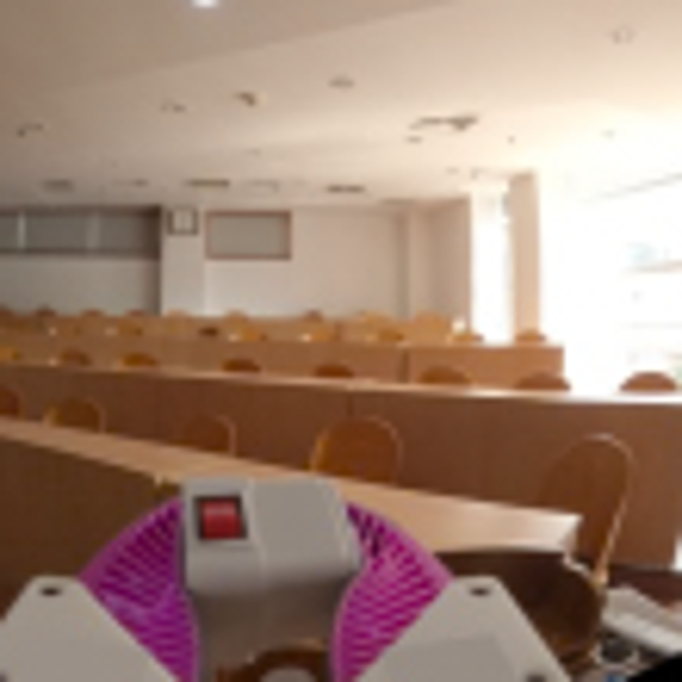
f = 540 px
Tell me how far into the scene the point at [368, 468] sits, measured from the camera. 2.40 m
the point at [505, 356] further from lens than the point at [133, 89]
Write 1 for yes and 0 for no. 1
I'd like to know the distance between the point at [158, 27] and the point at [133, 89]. 0.80 m
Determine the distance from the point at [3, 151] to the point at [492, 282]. 5.47 m
